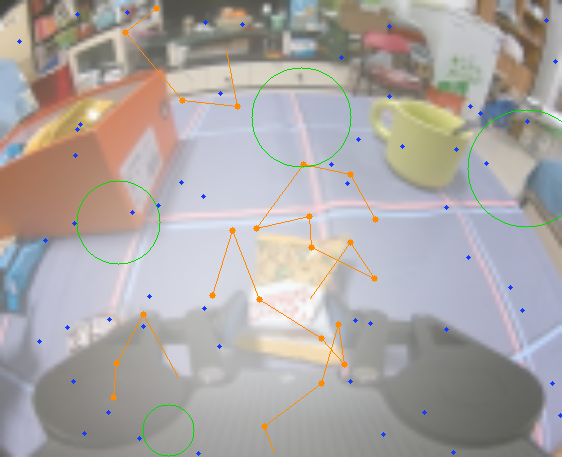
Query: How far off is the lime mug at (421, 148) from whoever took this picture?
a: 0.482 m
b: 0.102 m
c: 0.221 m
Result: c
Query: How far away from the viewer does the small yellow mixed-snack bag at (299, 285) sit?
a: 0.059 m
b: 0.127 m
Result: b
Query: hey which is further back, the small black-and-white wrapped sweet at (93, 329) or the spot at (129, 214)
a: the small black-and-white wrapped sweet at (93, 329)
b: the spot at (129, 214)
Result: b
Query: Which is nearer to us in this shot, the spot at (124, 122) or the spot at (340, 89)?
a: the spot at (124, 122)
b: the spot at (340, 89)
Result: a
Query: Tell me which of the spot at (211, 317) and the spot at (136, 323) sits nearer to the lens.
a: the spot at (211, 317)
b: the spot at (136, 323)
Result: b
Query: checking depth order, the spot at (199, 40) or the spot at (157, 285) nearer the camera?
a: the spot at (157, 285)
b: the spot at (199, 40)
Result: a
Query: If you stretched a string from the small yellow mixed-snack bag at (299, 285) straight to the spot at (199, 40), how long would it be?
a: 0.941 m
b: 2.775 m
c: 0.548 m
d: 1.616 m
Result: d
